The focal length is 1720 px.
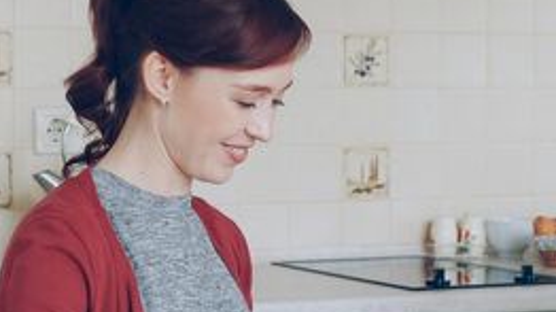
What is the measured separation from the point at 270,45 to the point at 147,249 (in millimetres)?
281

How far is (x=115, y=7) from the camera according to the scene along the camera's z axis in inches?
80.8

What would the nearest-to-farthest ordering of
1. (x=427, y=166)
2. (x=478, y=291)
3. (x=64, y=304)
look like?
(x=64, y=304) → (x=478, y=291) → (x=427, y=166)

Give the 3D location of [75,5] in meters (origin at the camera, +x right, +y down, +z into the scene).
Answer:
(-0.39, -0.29, 3.31)

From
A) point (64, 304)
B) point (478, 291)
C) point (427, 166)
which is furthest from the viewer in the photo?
point (427, 166)

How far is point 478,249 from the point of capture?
3.58 m

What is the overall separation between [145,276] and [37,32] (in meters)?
1.36

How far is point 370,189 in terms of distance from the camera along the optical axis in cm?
355

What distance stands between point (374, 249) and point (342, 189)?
15 cm

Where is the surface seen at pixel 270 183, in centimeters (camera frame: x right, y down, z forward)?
(-2, 6, 347)

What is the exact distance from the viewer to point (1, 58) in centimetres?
326

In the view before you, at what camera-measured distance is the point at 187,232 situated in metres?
2.09

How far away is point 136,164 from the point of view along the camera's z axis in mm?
2057

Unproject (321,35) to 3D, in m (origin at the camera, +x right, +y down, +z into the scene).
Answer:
(0.09, -0.25, 3.49)

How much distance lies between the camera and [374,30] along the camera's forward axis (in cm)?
353

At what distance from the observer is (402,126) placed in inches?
140

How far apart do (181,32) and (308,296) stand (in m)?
1.06

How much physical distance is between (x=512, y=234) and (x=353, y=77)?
0.46m

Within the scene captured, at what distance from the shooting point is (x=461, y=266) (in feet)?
11.1

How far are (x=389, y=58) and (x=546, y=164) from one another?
1.42 feet

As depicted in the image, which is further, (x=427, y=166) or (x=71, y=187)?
(x=427, y=166)

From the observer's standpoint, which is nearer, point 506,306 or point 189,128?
point 189,128
